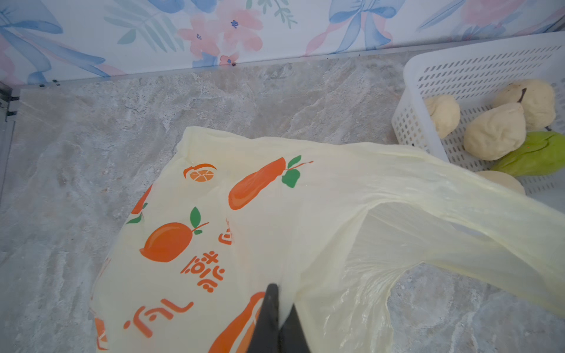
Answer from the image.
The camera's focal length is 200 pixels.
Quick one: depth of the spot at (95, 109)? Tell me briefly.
It's roughly 35 cm from the lens.
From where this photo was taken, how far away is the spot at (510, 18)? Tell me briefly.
41 cm from the camera.
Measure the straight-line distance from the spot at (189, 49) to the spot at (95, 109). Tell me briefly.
The distance is about 19 cm.
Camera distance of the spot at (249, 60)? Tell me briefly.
The depth is 40 cm.
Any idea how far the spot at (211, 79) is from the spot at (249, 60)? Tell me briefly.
It comes to 9 cm.
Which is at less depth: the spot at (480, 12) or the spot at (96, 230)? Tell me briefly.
The spot at (96, 230), I think.
